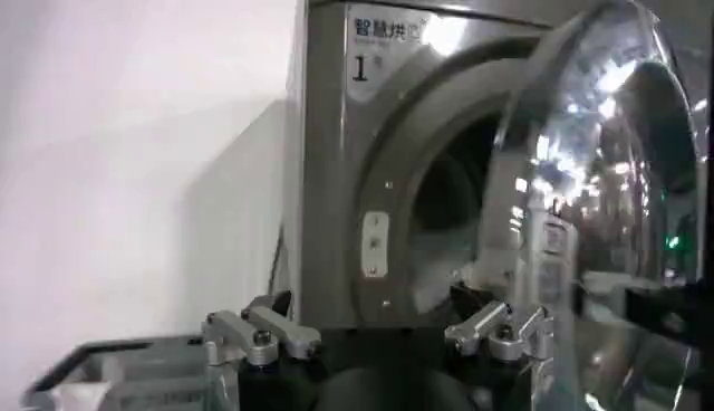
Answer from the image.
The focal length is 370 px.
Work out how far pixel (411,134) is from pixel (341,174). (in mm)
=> ~109mm.
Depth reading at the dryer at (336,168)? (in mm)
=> ~462mm.
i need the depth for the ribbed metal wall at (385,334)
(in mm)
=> This photo doesn't show any ribbed metal wall.
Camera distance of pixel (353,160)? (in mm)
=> ~464mm.
